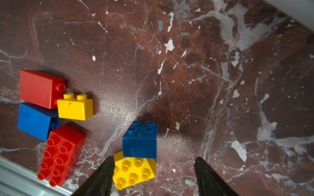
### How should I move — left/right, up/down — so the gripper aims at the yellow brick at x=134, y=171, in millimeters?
19 mm left / 33 mm down

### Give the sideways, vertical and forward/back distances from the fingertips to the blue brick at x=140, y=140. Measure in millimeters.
10 mm left / 10 mm up / 12 mm forward

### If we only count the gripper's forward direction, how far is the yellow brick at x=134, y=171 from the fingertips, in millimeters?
13 mm

